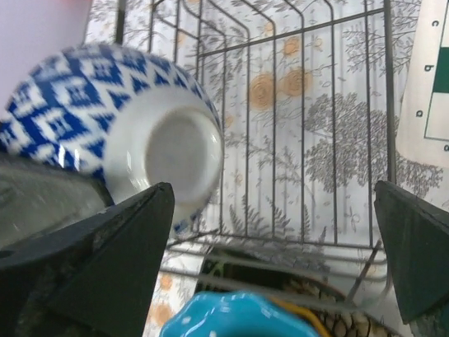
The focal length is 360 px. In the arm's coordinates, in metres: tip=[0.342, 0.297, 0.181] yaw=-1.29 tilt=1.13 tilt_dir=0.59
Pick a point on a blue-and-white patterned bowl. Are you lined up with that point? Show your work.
Blue-and-white patterned bowl: pixel (113, 117)
Where the gripper would land, going straight down: (390, 198)
Offset right in the image ≈ -0.054 m
Offset up in the image ≈ 0.031 m
Image right, in the arm's axes = (cos(yaw), sin(yaw)) = (cos(-1.29), sin(-1.29)) = (0.277, -0.961)
Image up, in the arm's axes = (-sin(yaw), cos(yaw)) = (0.961, 0.277)
Move = offset right * image right + offset up * image up = -0.054 * (0.277, -0.961) + 0.031 * (0.961, 0.277) = (0.015, 0.060) m
Target = tip + move = (0.342, 0.297) + (0.015, 0.060) = (0.357, 0.357) m
Distance to move = sqrt(0.015^2 + 0.060^2) = 0.062 m
Lined up (within 0.02 m)? 0.062 >= 0.02, so no
